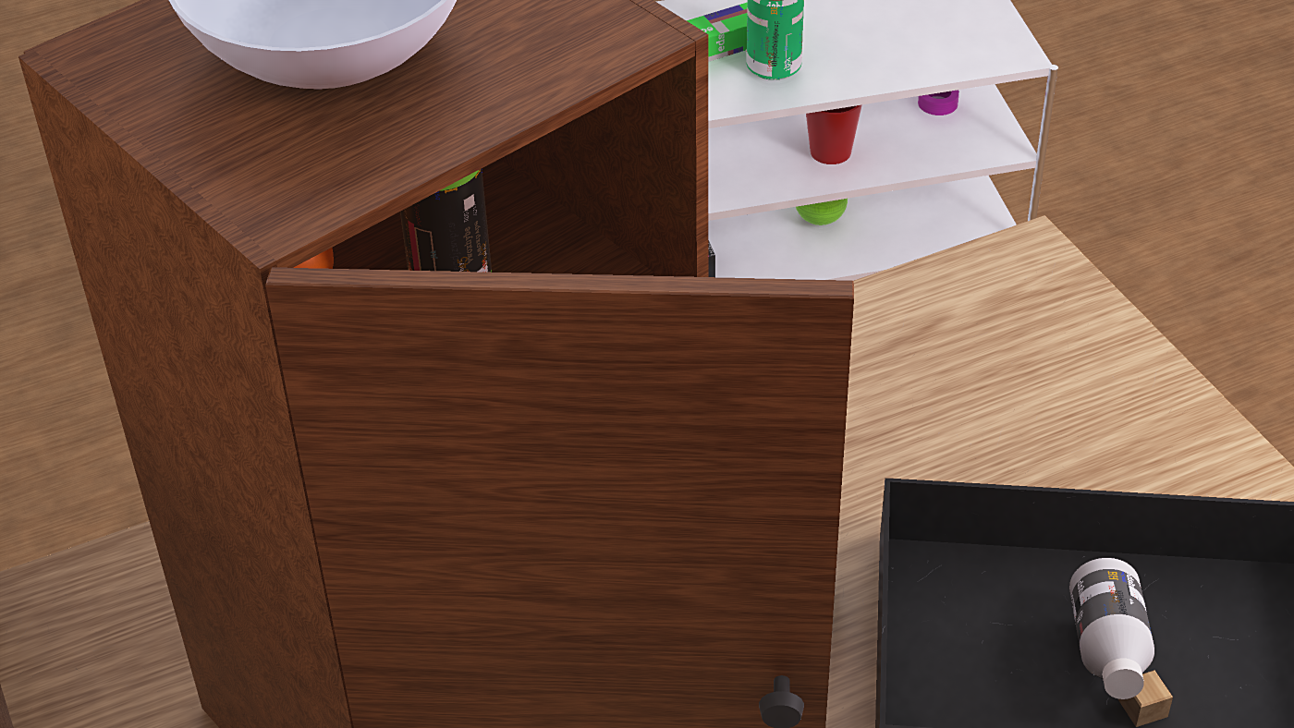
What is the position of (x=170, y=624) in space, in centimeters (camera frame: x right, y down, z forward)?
(-40.2, 22.0, 171.4)

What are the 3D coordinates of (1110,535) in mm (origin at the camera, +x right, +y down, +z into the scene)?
(395, 146, 1731)

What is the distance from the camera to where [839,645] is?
1683mm

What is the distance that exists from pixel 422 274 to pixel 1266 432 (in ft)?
7.19

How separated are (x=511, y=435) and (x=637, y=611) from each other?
162mm

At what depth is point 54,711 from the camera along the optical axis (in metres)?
1.65

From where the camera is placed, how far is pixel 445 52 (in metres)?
1.21

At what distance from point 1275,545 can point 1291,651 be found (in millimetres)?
99

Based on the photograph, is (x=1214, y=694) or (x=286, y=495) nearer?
(x=286, y=495)

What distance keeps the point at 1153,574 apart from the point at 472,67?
2.734 ft

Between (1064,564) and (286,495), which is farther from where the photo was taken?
(1064,564)

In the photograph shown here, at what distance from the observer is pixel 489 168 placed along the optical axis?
146.2cm

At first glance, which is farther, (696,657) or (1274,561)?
(1274,561)

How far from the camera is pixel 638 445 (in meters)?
1.12

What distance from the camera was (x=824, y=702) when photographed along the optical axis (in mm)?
1273

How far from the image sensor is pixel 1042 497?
1708 mm

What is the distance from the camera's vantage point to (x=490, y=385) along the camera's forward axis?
1.10 metres

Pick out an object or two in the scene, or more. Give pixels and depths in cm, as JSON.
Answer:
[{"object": "bottle", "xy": [1112, 624], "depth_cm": 158.6}]
